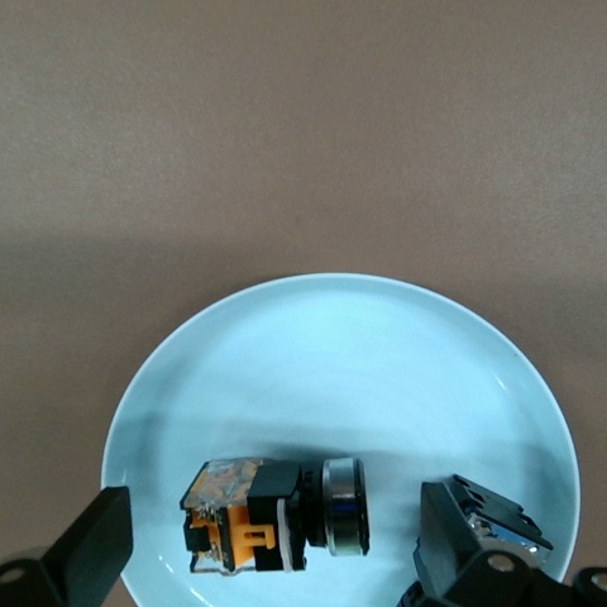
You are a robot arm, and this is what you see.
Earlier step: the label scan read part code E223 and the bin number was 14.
Input: Would a 6 cm advance of the TCP along its approach vector fall short of the pale blue plate at (345, 368)?
Output: no
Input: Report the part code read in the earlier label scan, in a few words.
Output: Part code E223
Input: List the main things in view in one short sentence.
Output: A pale blue plate, a black and orange part with a silver ring, another black part, and gripper fingers are on or above a brown surface.
Input: left or right of the jaws: the pale blue plate at (345, 368)
Tell me briefly.
Output: Should be right.
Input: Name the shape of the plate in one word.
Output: Round
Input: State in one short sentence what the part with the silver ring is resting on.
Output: The part with the silver ring is resting on the plate.
Input: tool tip to the point at (273, 516), in tool frame
Report lengths in centimetres. Answer in a sentence.
Output: The fingertips need to go 0 cm left, 1 cm down and 1 cm forward.
